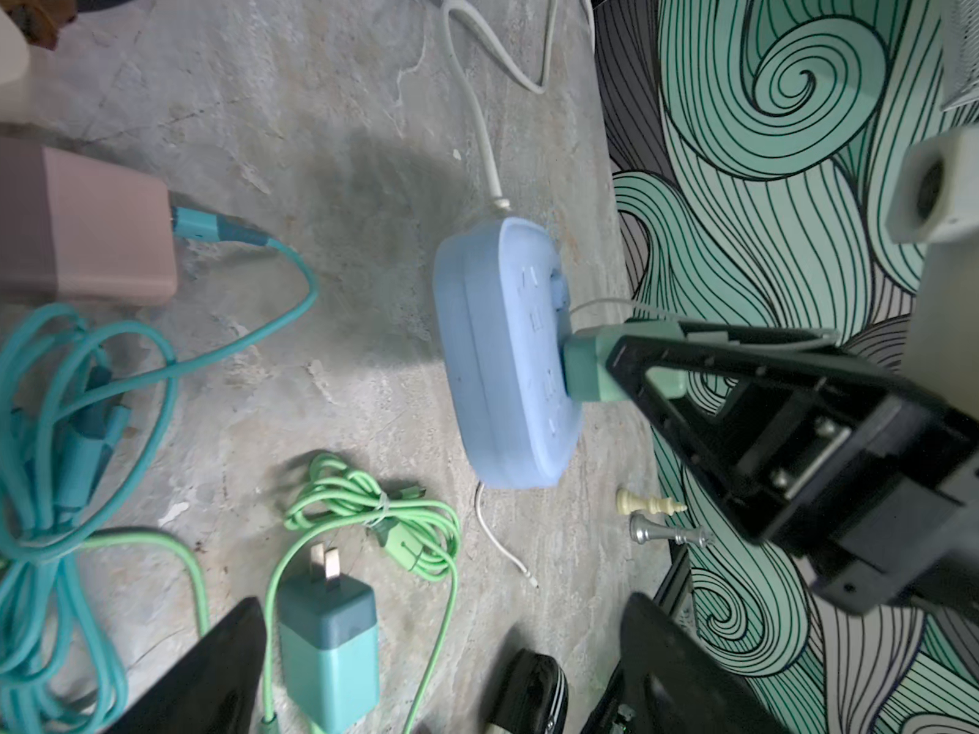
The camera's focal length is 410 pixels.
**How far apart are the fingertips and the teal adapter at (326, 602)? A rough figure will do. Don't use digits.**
Ninety-one millimetres.

